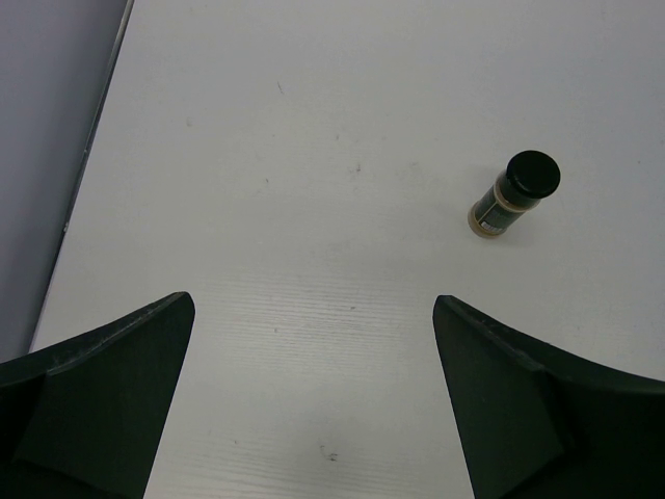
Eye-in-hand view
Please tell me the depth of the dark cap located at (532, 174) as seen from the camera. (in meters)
The dark cap located at (532, 174) sits about 0.306 meters away.

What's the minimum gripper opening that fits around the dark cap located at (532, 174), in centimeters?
Around 3.9 centimeters, I'd say.

